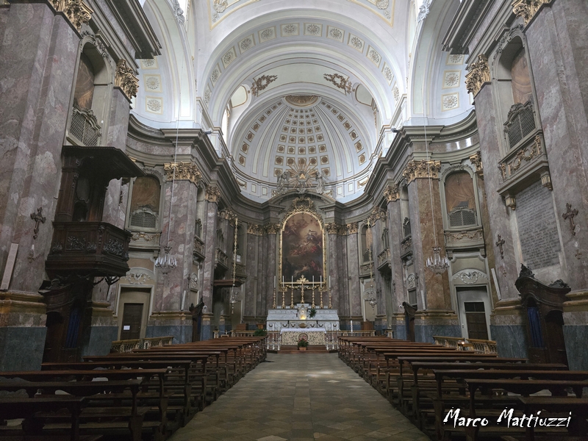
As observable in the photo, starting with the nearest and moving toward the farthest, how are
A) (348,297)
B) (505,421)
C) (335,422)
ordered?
(505,421), (335,422), (348,297)

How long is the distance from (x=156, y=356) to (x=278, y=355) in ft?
39.7

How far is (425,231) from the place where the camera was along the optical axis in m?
16.6

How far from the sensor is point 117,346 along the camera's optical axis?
35.6ft

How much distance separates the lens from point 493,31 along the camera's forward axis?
10.2 metres

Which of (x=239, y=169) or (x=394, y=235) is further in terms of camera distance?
(x=239, y=169)

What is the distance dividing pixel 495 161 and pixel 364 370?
639 centimetres

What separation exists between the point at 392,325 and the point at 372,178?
9.00 metres

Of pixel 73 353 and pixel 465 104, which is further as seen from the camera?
pixel 465 104

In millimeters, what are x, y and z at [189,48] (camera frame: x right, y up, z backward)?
(-5030, 8278, -18594)

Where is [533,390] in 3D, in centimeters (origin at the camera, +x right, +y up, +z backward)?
(227, -161, -367)

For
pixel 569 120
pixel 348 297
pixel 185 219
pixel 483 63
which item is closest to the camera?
pixel 569 120

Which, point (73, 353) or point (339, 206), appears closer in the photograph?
point (73, 353)

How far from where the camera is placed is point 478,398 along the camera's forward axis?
4.67 metres

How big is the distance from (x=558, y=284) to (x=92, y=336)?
10.2 m

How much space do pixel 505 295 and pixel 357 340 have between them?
15.3 feet

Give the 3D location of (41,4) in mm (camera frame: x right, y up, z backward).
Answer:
(-5092, 4366, -7809)

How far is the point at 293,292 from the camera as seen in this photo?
27.8m

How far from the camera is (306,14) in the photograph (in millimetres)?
21141

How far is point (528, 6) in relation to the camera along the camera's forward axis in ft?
28.0

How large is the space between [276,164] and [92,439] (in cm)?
2881

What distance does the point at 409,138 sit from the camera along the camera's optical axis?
1778 centimetres

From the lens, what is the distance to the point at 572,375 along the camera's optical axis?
3992mm
